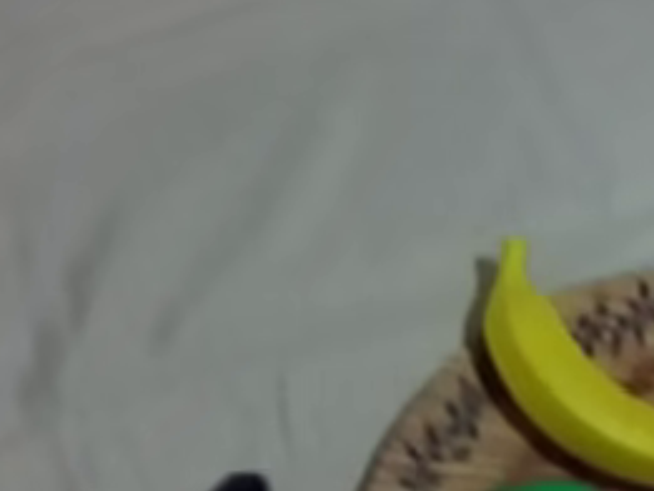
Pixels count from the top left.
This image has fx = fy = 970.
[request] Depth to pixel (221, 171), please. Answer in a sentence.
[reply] From the look of it, pixel (221, 171) is 47.0 cm from the camera.
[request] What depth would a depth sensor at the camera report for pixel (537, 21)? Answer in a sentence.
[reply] From where the picture was taken, pixel (537, 21) is about 51.8 cm away.
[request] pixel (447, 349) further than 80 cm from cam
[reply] No
